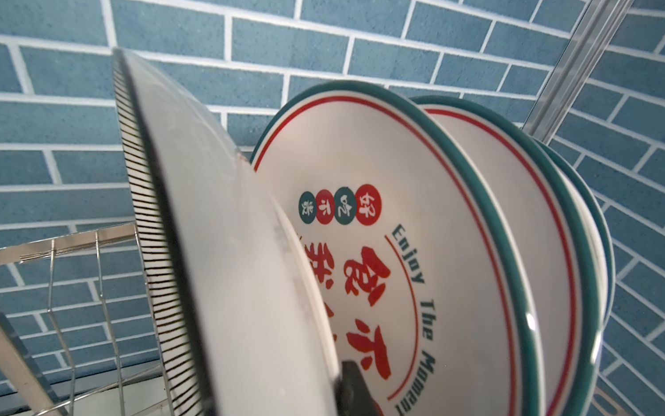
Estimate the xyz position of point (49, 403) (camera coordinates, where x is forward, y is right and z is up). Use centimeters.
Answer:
(22.9, -23.2, -14.9)

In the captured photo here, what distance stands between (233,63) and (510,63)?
381mm

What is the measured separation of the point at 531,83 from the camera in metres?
0.47

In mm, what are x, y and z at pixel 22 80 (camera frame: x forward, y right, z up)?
(223, -253, 97)

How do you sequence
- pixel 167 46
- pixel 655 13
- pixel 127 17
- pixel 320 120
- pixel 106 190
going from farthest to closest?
pixel 655 13
pixel 106 190
pixel 167 46
pixel 127 17
pixel 320 120

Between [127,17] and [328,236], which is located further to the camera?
[127,17]

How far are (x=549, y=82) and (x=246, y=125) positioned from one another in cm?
47.0

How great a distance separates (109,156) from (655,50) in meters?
0.66

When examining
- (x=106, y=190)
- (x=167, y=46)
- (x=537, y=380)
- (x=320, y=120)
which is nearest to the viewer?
(x=537, y=380)

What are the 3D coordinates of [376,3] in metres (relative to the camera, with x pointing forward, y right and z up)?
(0.310, 0.045, 0.198)

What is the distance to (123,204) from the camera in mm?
310

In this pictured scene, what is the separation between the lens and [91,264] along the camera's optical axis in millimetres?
337

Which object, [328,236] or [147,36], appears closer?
[328,236]

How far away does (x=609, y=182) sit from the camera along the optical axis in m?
0.45

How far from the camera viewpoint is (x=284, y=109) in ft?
0.57

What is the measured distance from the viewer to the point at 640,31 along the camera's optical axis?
0.41 m

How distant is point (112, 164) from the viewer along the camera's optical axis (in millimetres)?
285

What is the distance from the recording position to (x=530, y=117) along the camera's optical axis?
1.689 ft

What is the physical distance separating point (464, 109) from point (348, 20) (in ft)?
0.70

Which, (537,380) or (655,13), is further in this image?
(655,13)

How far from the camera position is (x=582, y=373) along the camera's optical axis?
10.8cm

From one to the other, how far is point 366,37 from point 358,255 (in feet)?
0.87

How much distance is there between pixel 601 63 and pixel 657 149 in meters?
0.13
